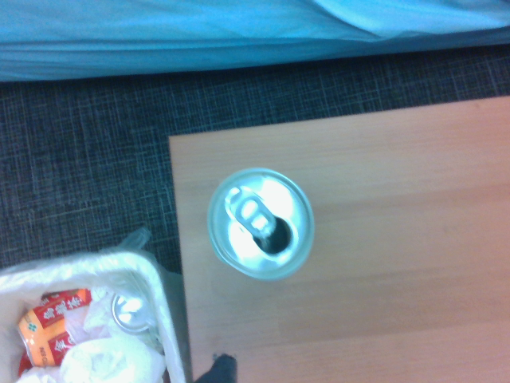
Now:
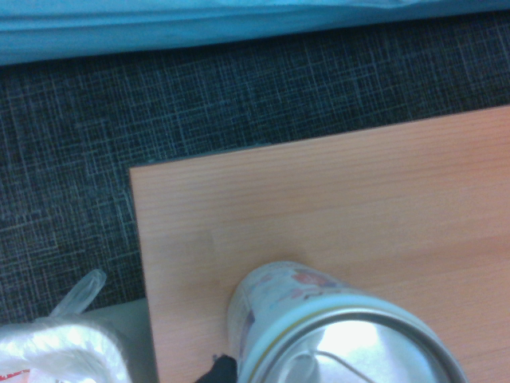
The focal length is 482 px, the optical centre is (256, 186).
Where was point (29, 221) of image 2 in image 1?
[90, 206]
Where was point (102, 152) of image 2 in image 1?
[150, 154]
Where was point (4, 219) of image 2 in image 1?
[70, 203]
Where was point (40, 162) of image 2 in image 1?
[101, 159]
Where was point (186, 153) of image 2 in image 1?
hidden
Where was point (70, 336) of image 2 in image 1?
[126, 259]
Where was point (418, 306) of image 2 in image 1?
[349, 235]
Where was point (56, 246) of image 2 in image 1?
[109, 228]
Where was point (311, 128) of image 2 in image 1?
hidden
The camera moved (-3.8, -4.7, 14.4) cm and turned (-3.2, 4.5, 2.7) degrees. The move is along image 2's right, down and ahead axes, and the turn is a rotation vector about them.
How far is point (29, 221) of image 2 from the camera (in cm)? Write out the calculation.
Match in image 1: (90, 206)
Lens distortion: small
Corrected for the turn = (90, 206) rotated by (3.2, -4.5, -2.7) degrees = (47, 188)
Disparity in y = 188 − 221 = -33 px
Pixels from centre = 188 − 186 = 2 px
Depth = (focal length × move down − pixels from centre × move ahead) / disparity = (482 × (-4.7) − 2 × 14.4) / (-33) = (-2265.4 − 28.8) / (-33) = -2294.2 / (-33) = 69.5 cm
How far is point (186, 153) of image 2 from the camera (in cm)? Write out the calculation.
Match in image 1: hidden, so can't triangulate
Depth ≈ 73.3 cm
